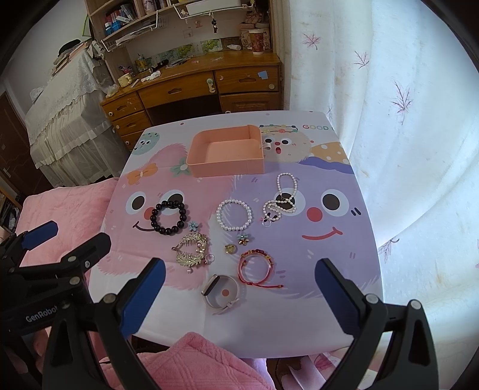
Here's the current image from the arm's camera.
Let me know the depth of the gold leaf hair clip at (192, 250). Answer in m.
The depth of the gold leaf hair clip at (192, 250) is 0.343 metres.
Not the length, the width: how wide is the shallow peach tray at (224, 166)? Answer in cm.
The shallow peach tray at (224, 166) measures 18.7 centimetres across.
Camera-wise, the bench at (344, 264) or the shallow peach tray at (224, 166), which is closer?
Of the bench at (344, 264) and the shallow peach tray at (224, 166), the lower depth value goes to the bench.
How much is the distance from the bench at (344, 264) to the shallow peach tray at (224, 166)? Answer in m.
In the real scene, the bench at (344, 264) and the shallow peach tray at (224, 166) are separated by 0.321 metres, point to point.
